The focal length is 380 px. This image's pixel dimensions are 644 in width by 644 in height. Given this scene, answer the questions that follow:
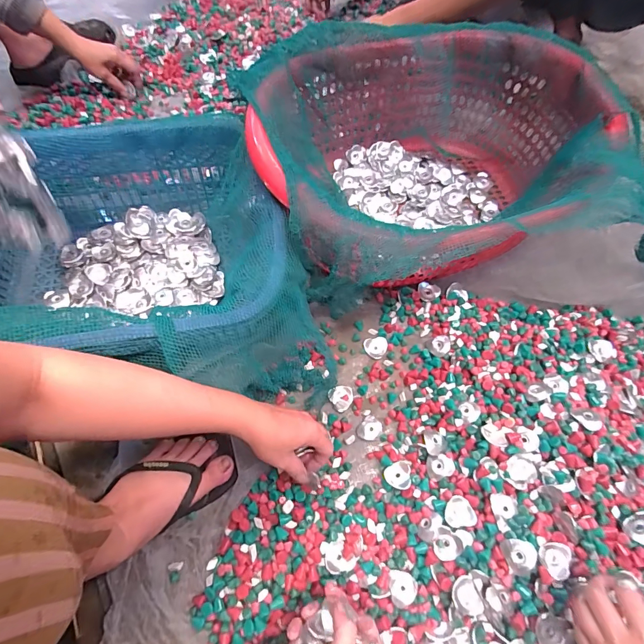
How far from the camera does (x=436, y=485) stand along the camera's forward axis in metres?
0.498

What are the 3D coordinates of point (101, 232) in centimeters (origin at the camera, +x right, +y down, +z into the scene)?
(-36.5, -14.8, 62.9)

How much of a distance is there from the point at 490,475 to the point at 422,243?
0.988 feet

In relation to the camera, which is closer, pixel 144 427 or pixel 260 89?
pixel 144 427

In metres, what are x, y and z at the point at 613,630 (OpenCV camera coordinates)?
(0.260, 0.275, 0.340)

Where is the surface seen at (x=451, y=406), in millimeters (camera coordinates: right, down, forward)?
(183, 120, 540)

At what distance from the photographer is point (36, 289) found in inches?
23.45

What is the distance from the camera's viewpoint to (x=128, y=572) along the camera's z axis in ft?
1.482

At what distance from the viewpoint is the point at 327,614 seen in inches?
15.04

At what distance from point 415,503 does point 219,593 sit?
25.9 cm

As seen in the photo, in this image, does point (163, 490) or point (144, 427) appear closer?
point (144, 427)

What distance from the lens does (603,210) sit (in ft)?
1.502

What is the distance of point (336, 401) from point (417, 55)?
0.572 metres

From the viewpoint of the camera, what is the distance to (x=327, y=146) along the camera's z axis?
0.716 m

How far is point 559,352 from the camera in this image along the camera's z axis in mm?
568

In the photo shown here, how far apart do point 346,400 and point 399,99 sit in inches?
21.72

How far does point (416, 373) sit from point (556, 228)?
0.870ft

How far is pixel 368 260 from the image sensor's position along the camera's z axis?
43.6 cm

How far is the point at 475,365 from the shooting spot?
1.810 ft

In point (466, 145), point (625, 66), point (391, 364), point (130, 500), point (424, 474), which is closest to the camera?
point (130, 500)

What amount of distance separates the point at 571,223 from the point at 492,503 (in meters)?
0.358

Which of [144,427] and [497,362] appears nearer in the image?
[144,427]

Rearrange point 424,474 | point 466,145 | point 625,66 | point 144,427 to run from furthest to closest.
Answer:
point 625,66 → point 466,145 → point 424,474 → point 144,427
